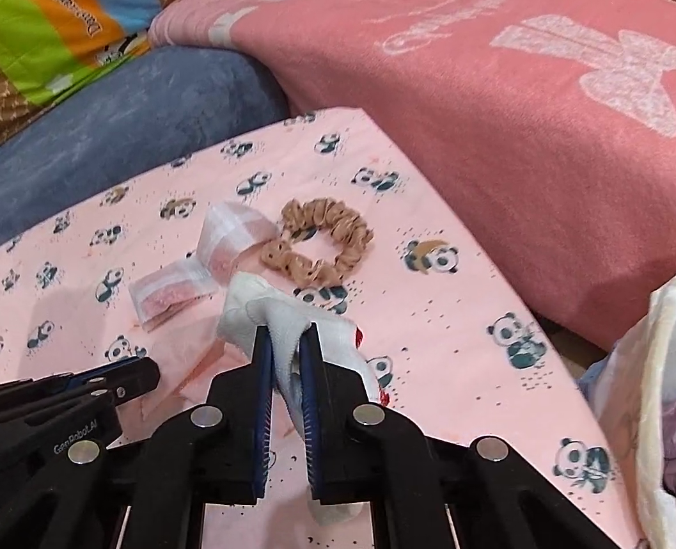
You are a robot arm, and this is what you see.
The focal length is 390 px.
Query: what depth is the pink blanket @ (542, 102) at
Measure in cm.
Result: Approximately 27.4 centimeters
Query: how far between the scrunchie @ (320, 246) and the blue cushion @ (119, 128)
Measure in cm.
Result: Approximately 44.4 centimeters
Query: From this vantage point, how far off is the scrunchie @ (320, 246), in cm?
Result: Approximately 27.0 centimeters
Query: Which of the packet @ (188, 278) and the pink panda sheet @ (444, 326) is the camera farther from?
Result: The packet
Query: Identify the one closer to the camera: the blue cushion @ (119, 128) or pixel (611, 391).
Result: Pixel (611, 391)
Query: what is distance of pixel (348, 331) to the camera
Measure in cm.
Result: Approximately 15.5 centimeters
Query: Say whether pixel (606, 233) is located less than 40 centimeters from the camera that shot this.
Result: Yes
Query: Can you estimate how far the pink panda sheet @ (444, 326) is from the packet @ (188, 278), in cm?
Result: Approximately 17.0 centimeters
